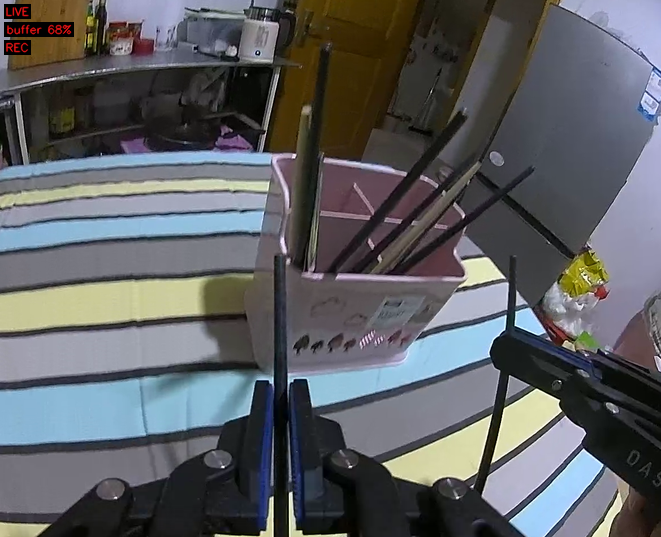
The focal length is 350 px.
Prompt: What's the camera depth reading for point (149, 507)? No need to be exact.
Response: 5 cm

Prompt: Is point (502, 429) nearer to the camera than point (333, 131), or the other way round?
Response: point (502, 429)

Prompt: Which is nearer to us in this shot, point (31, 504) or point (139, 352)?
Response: point (31, 504)

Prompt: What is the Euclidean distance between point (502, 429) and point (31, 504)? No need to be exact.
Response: 40 cm

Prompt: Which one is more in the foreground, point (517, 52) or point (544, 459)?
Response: point (544, 459)

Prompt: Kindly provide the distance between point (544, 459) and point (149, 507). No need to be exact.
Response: 38 cm

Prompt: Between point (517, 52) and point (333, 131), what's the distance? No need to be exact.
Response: 186 cm

